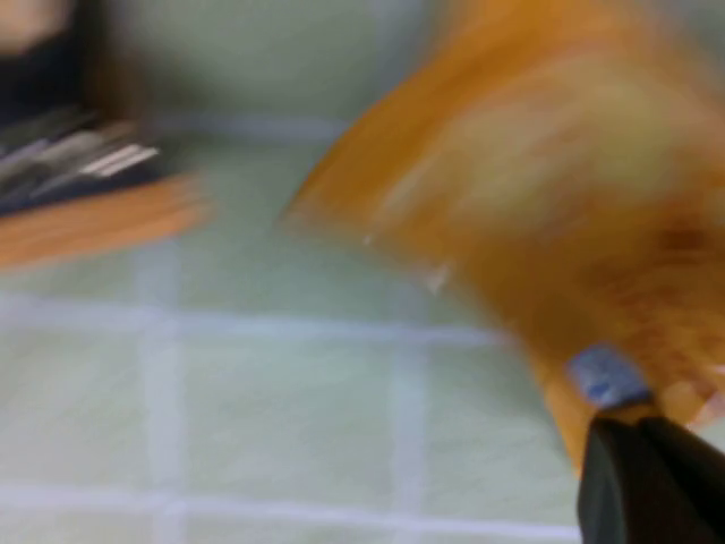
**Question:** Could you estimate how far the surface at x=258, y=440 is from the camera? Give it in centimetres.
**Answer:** 14.4 cm.

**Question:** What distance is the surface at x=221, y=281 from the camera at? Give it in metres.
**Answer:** 0.139 m.

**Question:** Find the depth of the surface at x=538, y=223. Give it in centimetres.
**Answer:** 13.2 cm.

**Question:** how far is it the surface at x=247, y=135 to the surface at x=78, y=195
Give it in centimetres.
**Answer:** 3.6 cm.

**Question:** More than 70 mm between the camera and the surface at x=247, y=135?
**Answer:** Yes.

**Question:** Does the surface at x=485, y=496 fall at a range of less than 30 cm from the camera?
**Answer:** Yes.

